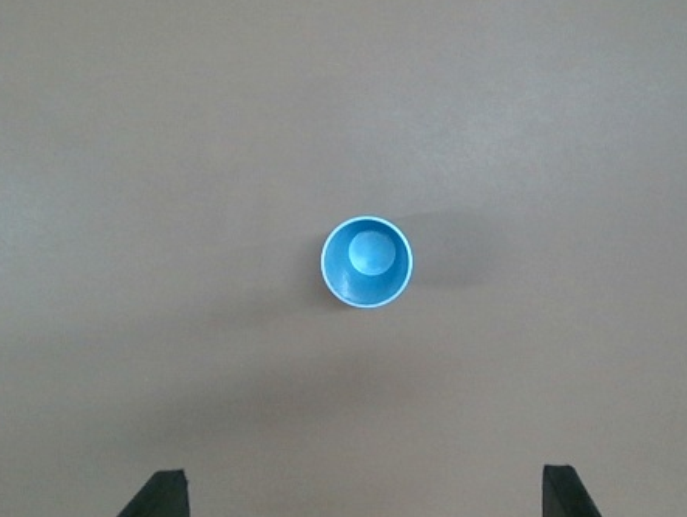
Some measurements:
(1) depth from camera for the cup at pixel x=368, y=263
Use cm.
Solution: 60.8 cm
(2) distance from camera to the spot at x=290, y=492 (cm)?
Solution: 65.2 cm
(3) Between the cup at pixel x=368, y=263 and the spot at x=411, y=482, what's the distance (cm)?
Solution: 24.1 cm
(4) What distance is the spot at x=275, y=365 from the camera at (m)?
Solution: 0.639 m
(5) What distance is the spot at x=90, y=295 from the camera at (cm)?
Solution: 65.1 cm
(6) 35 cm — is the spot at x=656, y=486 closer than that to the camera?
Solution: no
